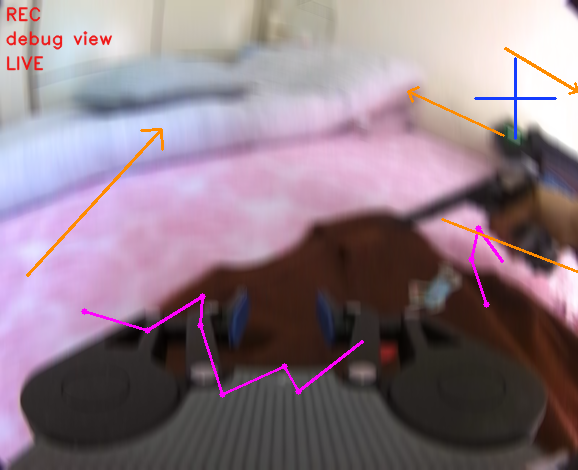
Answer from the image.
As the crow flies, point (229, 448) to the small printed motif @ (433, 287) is 26.4 cm.
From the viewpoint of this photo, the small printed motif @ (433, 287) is 24.5 cm away.
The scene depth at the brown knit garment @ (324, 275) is 26.4 cm.
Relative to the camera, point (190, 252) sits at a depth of 28.4 cm.
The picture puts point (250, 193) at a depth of 40.7 cm.
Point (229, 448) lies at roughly 3.8 cm from the camera.
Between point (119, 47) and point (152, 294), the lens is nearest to point (152, 294).
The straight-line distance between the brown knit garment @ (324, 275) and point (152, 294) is 16.9 cm.
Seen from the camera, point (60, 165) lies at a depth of 32.2 cm.
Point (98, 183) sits 37.9 cm from the camera.
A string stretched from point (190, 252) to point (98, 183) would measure 25.7 cm.
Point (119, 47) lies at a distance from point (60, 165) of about 150.4 cm.
